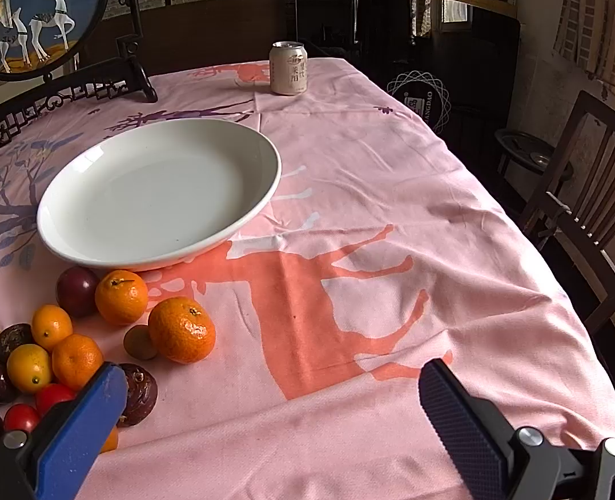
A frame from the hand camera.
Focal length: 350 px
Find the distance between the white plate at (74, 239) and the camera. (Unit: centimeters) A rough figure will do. ~28 centimeters.
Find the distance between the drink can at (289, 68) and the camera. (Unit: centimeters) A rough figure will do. ~53 centimeters.
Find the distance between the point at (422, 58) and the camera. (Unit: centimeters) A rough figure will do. ~116 centimeters.
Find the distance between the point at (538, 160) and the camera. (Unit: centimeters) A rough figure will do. ~109 centimeters.
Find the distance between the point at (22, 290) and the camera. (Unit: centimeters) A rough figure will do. ~24 centimeters.
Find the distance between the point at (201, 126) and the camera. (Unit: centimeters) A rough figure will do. ~40 centimeters.
